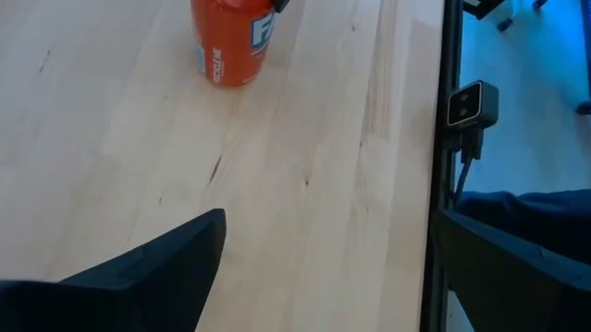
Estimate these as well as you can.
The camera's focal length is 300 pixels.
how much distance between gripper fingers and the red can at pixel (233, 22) 6.8 inches
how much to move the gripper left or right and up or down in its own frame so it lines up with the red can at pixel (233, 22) left by 2.3 inches / up by 3.2 inches
